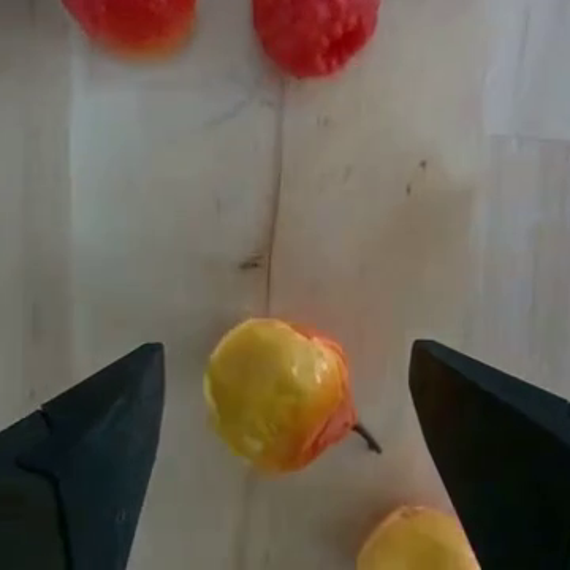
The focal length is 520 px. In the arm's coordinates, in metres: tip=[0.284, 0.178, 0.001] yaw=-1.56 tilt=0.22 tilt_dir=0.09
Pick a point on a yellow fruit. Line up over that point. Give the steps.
Yellow fruit: at (276, 377)
Where the gripper would land: (301, 372)
Gap right in the image ≈ -0.006 m
Gap up in the image ≈ 0.002 m
Image right, in the arm's axes = (cos(yaw), sin(yaw)) = (cos(-1.56), sin(-1.56)) = (0.011, -1.000)
Image up, in the arm's axes = (-sin(yaw), cos(yaw)) = (1.000, 0.011)
Move = gap right · image right + gap up · image up = -0.006 · (0.011, -1.000) + 0.002 · (1.000, 0.011) = (0.002, 0.006) m
Target = tip + move = (0.284, 0.178) + (0.002, 0.006) = (0.286, 0.184) m
Distance to move = √(0.002² + 0.006²) = 0.006 m
Lined up before the move (within 0.02 m)? 0.006 < 0.02, so yes
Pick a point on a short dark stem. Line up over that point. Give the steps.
Short dark stem: at (360, 429)
Where the gripper would land: (301, 372)
Gap right in the image ≈ 0.016 m
Gap up in the image ≈ -0.018 m
Image right, in the arm's axes = (cos(yaw), sin(yaw)) = (cos(-1.56), sin(-1.56)) = (0.011, -1.000)
Image up, in the arm's axes = (-sin(yaw), cos(yaw)) = (1.000, 0.011)
Move = gap right · image right + gap up · image up = 0.016 · (0.011, -1.000) + (-0.018) · (1.000, 0.011) = (-0.018, -0.016) m
Target = tip + move = (0.284, 0.178) + (-0.018, -0.016) = (0.266, 0.162) m
Distance to move = √((-0.018)² + (-0.016)²) = 0.024 m
Lined up before the move (within 0.02 m)? 0.024 ≥ 0.02, so no
